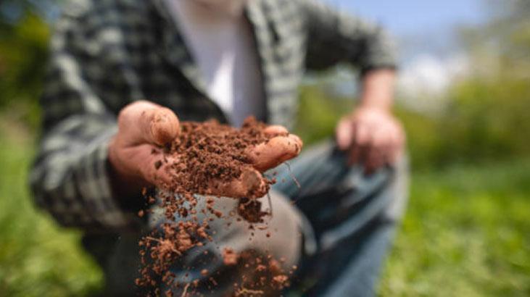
**Give the depth of the shirt cuff seen at (101, 189) relative to the camera. Round it. Write numbers in words.**
Ninety-eight centimetres

**Measure the shirt cuff seen at (101, 189) for me, longest side. Round it. Write numbers in words.**
Twelve centimetres

